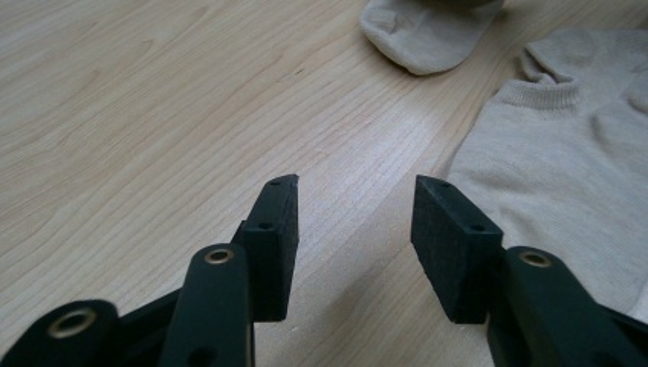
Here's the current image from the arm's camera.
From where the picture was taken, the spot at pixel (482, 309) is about 3.0 inches away.
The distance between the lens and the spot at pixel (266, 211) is 3.2 inches.
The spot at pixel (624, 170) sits 5.5 inches from the camera.
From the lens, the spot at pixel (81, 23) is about 10.4 inches away.
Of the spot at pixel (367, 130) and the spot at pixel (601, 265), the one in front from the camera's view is the spot at pixel (601, 265).
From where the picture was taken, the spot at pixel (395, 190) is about 6.1 inches away.
